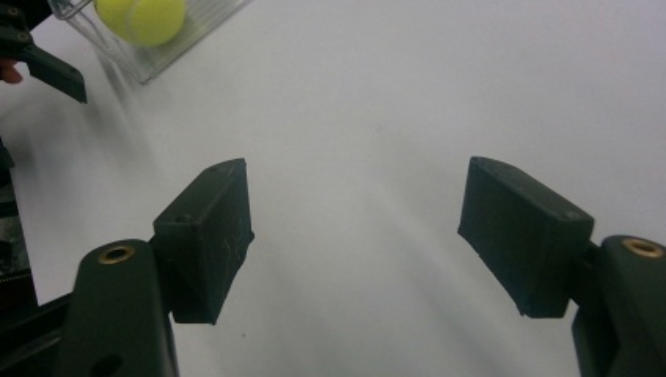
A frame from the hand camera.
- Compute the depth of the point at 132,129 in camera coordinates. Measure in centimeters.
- 27.7 centimeters.
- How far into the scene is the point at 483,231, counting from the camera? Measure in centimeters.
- 9.4 centimeters.
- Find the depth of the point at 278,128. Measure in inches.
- 9.1 inches.
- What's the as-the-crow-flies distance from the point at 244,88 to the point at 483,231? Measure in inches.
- 8.4 inches.
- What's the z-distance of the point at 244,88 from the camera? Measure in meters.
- 0.257 meters.
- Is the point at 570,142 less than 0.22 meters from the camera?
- Yep.
